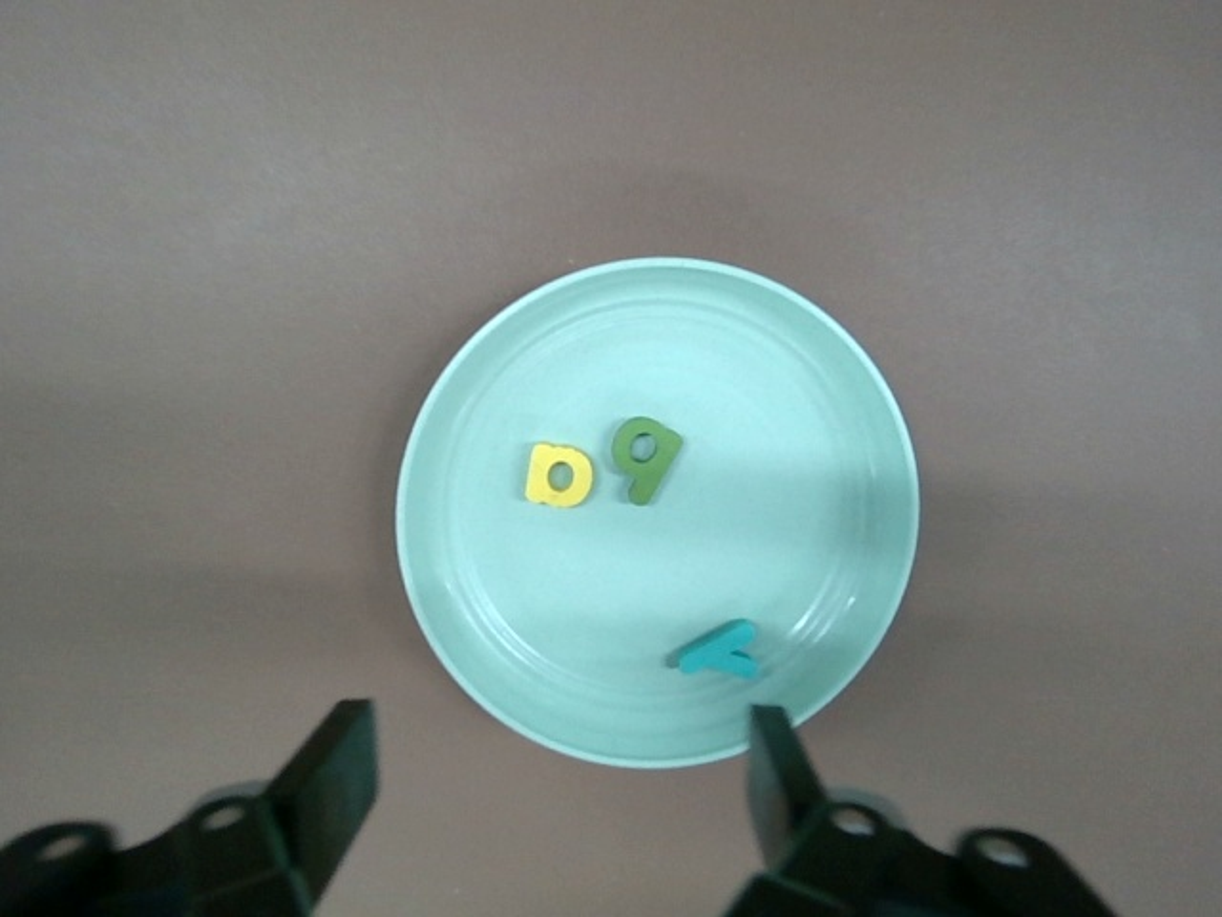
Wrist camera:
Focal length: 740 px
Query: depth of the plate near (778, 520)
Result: 0.302 metres
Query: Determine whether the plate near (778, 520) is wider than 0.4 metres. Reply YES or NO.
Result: NO
